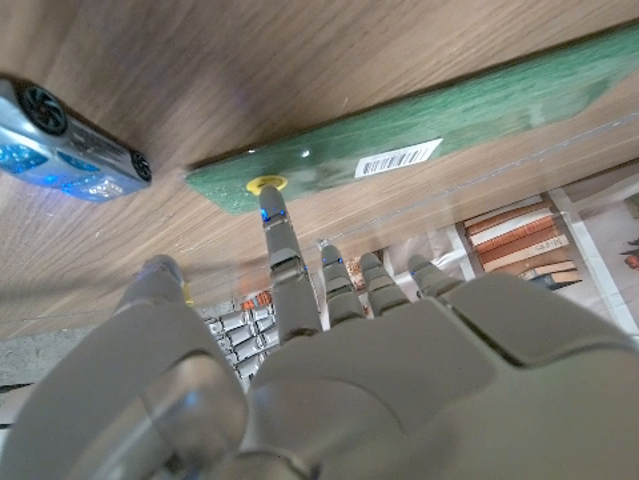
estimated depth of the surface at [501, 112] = 19.7 cm.
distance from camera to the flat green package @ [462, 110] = 18.1 cm.
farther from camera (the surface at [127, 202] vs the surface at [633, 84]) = The surface at [633, 84].
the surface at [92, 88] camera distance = 10.8 cm.
